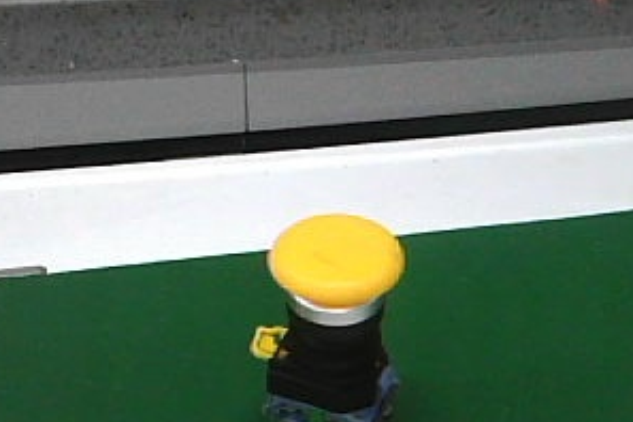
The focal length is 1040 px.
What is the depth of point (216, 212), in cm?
54.9
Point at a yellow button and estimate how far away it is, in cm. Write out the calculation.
Location: (339, 261)
Edge pixels: (269, 261), (403, 261)
Size in pixels = 403 - 269 = 134 px
True size ≈ 3.7 cm
Distance from the camera = focal length * true size / size in pixels = 1040 * 3.7 / 134 = 28.7 cm
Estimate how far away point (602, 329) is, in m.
0.38
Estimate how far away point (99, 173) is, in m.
0.57
